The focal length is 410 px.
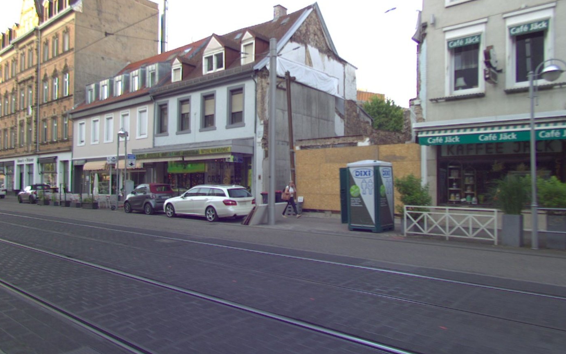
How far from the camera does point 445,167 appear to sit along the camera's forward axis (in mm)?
16154

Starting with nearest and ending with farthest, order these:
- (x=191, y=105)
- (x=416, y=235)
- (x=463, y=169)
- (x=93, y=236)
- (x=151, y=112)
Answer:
1. (x=93, y=236)
2. (x=416, y=235)
3. (x=463, y=169)
4. (x=191, y=105)
5. (x=151, y=112)

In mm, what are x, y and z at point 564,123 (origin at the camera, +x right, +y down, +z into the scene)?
(7826, -1440, 11888)

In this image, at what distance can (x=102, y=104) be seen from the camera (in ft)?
102

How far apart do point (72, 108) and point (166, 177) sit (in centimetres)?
1394

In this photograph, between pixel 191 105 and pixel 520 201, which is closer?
pixel 520 201

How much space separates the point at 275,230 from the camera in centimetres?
1462

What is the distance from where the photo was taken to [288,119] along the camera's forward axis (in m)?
19.6

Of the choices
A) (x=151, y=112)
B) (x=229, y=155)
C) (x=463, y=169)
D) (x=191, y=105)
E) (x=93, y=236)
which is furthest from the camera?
(x=151, y=112)

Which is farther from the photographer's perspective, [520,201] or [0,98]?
[0,98]

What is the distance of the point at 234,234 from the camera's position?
12758 mm

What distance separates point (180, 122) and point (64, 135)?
672 inches

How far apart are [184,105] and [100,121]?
34.2ft

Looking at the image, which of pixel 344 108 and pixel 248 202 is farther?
pixel 344 108

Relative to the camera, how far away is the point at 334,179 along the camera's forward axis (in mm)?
18213

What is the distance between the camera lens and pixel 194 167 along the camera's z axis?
24066 millimetres

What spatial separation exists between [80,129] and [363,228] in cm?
2909

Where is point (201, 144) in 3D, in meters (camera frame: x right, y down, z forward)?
(-4.34, -1.65, 21.30)

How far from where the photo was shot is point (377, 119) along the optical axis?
124 ft

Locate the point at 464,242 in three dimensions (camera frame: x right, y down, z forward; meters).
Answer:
(4.89, 1.72, 11.40)

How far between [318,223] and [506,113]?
7547mm

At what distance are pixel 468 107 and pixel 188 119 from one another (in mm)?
16998

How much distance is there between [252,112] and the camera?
2141cm
